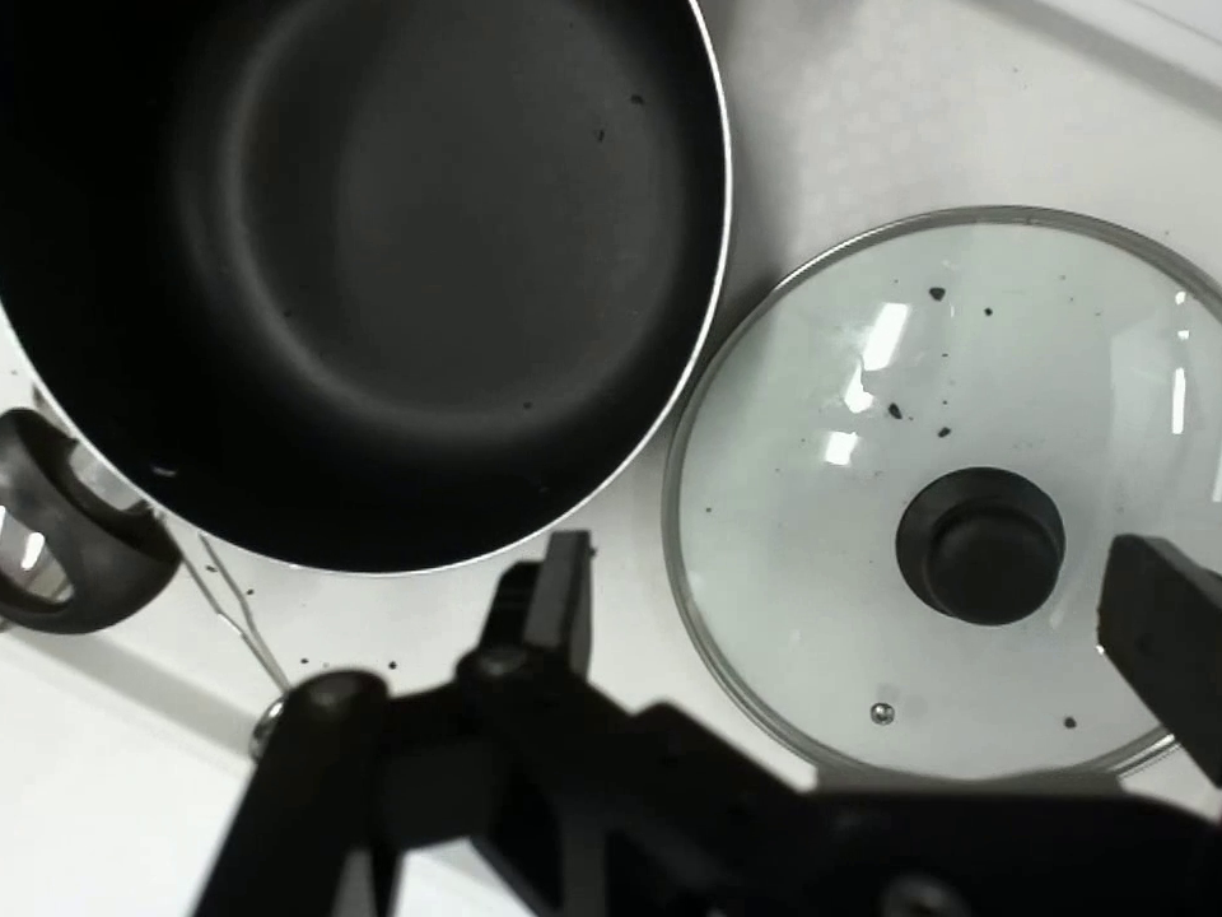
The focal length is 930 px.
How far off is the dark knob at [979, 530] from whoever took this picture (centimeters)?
The camera is 34 centimeters from the dark knob at [979, 530].
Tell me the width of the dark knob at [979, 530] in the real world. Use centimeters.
The dark knob at [979, 530]: about 6 centimeters.
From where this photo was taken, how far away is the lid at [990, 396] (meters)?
Estimated at 0.37 meters.
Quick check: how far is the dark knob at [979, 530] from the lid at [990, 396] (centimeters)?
Around 6 centimeters.
